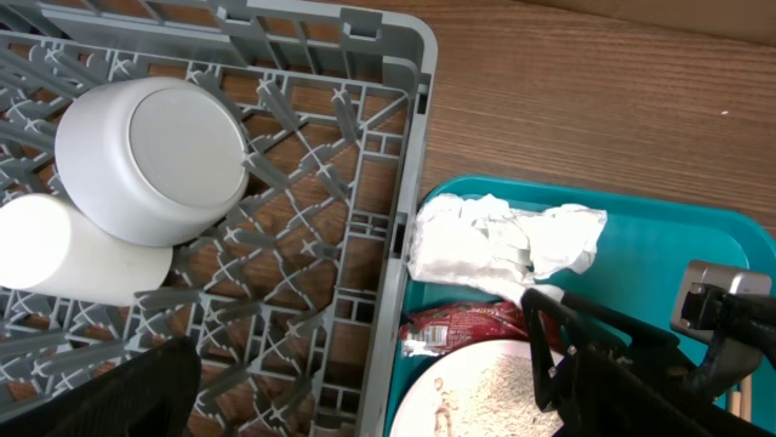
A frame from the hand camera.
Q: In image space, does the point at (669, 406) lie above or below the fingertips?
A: below
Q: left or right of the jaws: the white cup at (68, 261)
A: left
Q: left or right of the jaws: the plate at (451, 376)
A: right
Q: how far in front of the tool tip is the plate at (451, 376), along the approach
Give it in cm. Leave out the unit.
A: 15.8
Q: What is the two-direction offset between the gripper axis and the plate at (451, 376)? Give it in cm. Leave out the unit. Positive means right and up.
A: (5.1, -18.2)
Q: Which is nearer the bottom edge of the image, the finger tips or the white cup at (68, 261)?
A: the finger tips
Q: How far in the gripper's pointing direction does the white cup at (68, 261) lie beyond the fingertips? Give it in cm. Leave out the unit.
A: 12.9
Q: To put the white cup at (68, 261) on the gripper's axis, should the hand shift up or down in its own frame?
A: down
